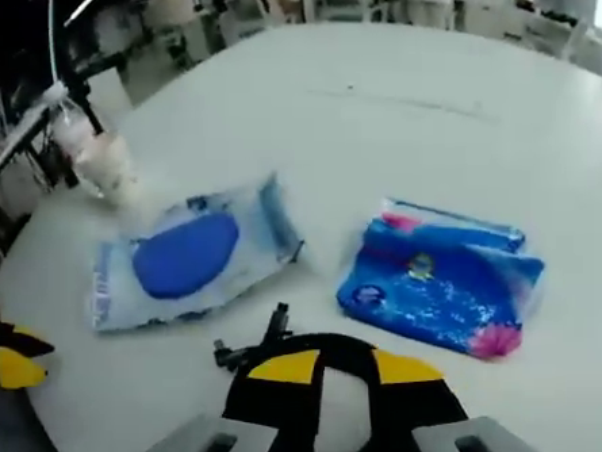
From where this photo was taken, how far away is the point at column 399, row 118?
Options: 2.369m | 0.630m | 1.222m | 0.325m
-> 0.325m
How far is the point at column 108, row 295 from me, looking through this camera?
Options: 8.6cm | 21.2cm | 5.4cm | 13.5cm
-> 21.2cm
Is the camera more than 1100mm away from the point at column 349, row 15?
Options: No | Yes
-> Yes
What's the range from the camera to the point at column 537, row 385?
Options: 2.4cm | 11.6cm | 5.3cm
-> 11.6cm
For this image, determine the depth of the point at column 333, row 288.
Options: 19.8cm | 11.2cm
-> 19.8cm
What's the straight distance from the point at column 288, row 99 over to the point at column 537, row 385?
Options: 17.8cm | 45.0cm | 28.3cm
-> 45.0cm
